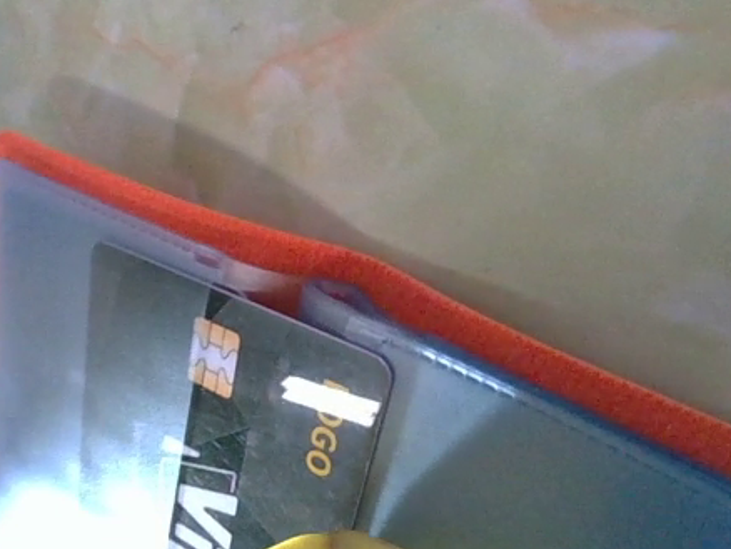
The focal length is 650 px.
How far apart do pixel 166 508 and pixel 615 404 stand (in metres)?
0.076

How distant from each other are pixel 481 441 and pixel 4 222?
0.089 metres

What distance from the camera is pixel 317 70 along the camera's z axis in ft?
0.311

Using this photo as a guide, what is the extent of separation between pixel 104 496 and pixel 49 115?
7.8 centimetres

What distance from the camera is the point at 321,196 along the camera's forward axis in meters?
0.098

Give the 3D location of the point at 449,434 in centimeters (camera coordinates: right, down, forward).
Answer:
(1.1, 2.1, 8.3)

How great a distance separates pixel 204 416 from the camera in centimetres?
10.0

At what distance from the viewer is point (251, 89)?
102 millimetres

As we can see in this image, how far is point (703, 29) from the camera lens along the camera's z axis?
69mm

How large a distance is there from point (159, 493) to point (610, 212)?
0.278ft

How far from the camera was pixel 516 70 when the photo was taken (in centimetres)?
8.0

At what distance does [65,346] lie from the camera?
11.0 centimetres

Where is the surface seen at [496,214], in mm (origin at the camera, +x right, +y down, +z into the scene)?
(16, -7, 84)

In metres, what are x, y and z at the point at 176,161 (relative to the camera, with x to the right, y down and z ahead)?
(-0.033, -0.020, 0.113)

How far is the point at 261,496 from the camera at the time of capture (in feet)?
0.325

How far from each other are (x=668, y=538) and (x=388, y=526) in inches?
1.42

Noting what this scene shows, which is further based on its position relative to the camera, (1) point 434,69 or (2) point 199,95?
(2) point 199,95

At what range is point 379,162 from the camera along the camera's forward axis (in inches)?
3.61

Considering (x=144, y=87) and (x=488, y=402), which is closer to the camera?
(x=488, y=402)

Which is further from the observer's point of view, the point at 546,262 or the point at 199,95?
the point at 199,95

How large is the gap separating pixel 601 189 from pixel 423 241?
0.024 meters
